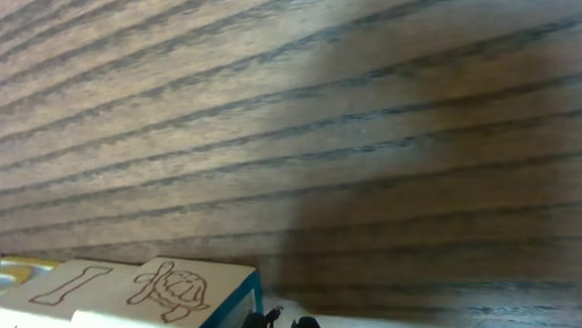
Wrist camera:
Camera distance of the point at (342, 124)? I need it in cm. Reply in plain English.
The point at (342, 124) lies at roughly 9.2 centimetres from the camera.
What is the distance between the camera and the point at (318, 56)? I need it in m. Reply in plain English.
The depth of the point at (318, 56) is 0.091 metres.
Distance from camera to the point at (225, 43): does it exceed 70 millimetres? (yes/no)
Yes
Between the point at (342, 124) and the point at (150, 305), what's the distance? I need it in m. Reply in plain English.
The Euclidean distance from the point at (342, 124) to the point at (150, 305) measures 0.057 metres.
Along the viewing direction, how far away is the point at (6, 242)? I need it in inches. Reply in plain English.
The point at (6, 242) sits 5.5 inches from the camera.
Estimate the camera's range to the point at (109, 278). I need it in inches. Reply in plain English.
The point at (109, 278) lies at roughly 4.4 inches from the camera.
